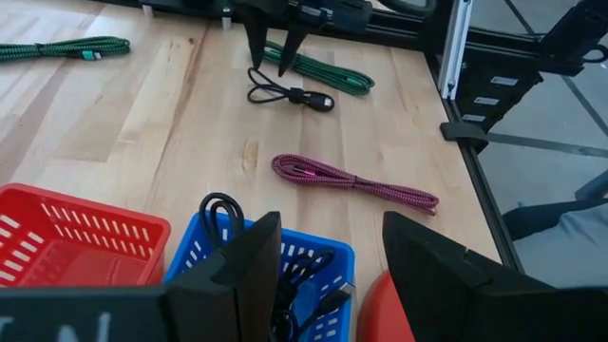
[INFO] the spot at pixel <38, 195> distance from lens: 19.7cm
[INFO] lens-to-spot at pixel <204, 127> distance: 32.7cm
[INFO] extra depth of the spot at pixel <192, 199> over the spot at pixel <37, 190>: 7.9cm
[INFO] the spot at pixel <91, 66> depth estimate: 35.1cm
[INFO] camera depth of the spot at pixel <140, 205>: 26.5cm
[INFO] 3D dist the spot at pixel <508, 55> to the spot at pixel <91, 66>: 58.8cm
